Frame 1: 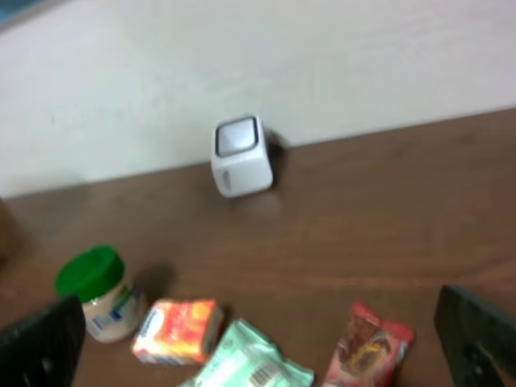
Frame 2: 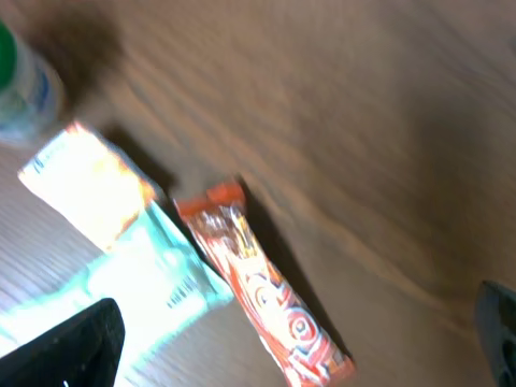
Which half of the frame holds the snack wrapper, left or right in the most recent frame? left
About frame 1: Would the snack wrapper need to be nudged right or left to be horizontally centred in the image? right
